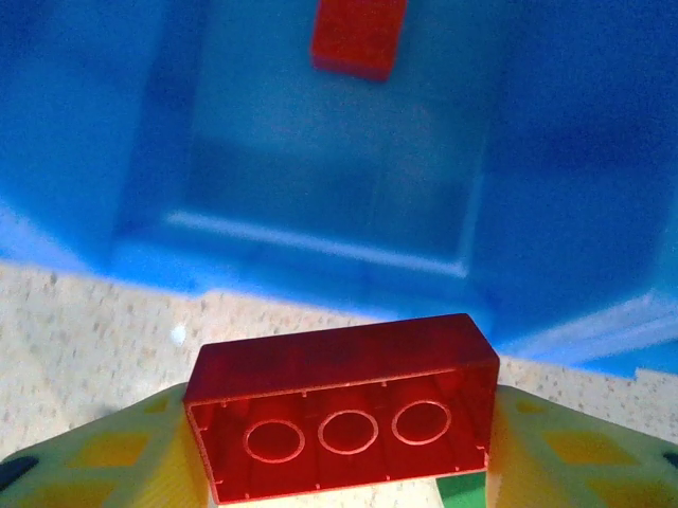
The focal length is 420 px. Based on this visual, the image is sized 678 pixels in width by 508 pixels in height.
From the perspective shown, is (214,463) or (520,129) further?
(520,129)

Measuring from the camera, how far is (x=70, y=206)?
0.107m

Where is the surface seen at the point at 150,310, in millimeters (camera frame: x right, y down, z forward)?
(-90, 25, 195)

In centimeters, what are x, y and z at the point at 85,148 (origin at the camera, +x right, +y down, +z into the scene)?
(-6.8, -2.9, 10.9)

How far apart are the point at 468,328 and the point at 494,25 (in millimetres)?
138

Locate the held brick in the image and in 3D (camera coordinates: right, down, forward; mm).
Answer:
(344, 407), at (1, 30, 83)

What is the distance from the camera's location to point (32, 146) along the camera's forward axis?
9.2 cm

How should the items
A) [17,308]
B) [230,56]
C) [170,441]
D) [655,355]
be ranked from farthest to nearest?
[17,308] → [230,56] → [655,355] → [170,441]

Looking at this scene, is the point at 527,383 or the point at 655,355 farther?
the point at 527,383

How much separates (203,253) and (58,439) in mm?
76

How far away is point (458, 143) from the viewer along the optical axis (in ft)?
0.576

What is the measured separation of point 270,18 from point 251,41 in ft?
0.040

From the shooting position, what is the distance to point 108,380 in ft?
0.661

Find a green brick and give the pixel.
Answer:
(464, 495)

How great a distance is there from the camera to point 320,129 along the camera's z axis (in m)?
0.175

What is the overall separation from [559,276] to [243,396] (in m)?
0.085

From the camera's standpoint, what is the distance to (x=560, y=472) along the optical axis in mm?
58

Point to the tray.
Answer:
(318, 249)

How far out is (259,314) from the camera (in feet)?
0.639

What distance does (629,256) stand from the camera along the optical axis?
0.280 ft
